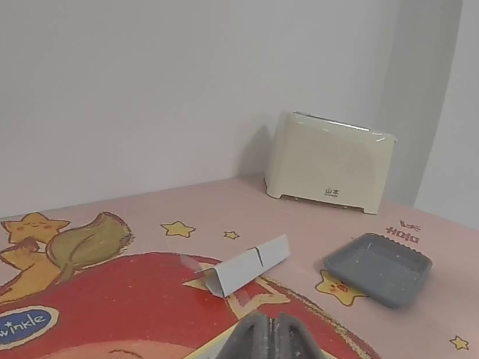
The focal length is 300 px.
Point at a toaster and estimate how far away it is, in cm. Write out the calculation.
Location: (320, 159)
Endpoints: (271, 151), (386, 178)
Apparent span = sqrt((386 - 271)^2 + (178 - 151)^2) = 118 px
Real span ≈ 23.5 cm
Depth = focal length * real span / apparent span = 300 * 23.5 / 118 = 59.7 cm
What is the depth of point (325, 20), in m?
0.767
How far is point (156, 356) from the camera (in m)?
0.181
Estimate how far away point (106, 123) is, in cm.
36.7
